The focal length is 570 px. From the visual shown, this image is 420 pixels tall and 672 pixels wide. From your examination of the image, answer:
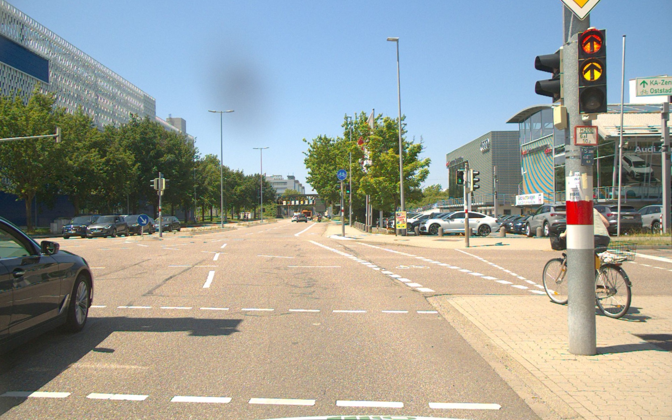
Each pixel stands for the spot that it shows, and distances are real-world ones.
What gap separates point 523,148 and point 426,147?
110 feet

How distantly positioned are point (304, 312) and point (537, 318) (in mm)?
3268

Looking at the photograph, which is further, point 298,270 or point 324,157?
point 324,157

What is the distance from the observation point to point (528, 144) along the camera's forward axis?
61.5 meters

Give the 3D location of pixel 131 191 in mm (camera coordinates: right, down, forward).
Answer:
(-29259, -1972, 78685)

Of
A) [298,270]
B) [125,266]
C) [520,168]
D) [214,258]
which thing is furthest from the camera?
[520,168]

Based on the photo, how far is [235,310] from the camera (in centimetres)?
847

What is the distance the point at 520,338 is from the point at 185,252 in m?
15.3

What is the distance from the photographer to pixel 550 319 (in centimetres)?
772

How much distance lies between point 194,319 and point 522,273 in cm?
830

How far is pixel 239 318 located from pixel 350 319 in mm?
1540

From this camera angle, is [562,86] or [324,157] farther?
[324,157]

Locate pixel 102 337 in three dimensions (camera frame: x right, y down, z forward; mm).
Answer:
(-2753, 1440, 6514)

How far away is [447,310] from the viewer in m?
8.62

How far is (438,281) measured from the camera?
11.8 meters

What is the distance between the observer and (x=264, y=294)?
32.7ft

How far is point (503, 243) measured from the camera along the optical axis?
2370 centimetres

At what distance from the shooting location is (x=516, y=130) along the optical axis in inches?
2977

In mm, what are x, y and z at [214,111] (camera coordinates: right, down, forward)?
(-11501, -8155, 50931)

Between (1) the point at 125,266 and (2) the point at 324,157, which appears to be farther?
(2) the point at 324,157

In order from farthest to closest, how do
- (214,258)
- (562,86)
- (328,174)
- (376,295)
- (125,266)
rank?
1. (328,174)
2. (214,258)
3. (125,266)
4. (376,295)
5. (562,86)

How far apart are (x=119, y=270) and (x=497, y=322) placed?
995cm

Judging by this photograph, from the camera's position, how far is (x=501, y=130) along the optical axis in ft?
248
